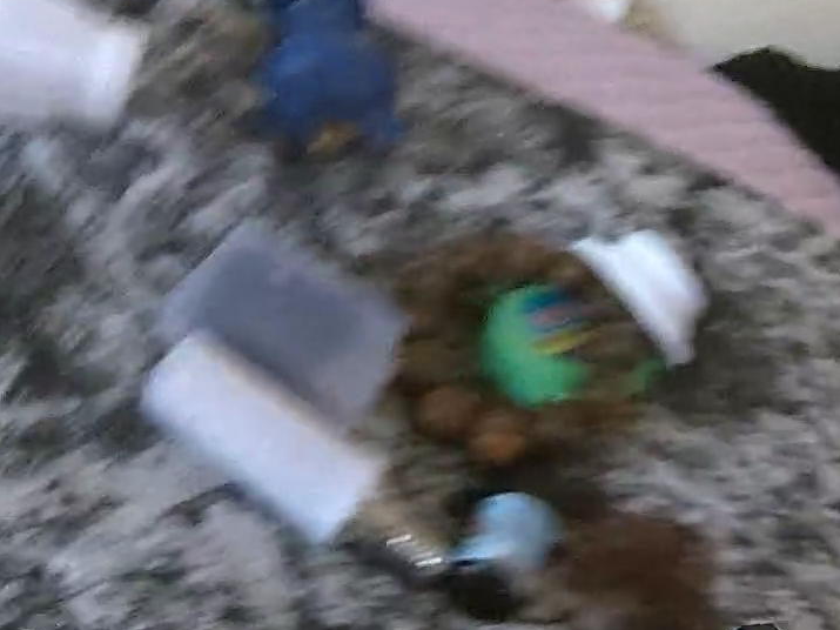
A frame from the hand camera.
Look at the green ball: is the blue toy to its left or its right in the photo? Left.
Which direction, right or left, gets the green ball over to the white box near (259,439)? Left.
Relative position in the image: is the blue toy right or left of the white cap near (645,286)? Left.
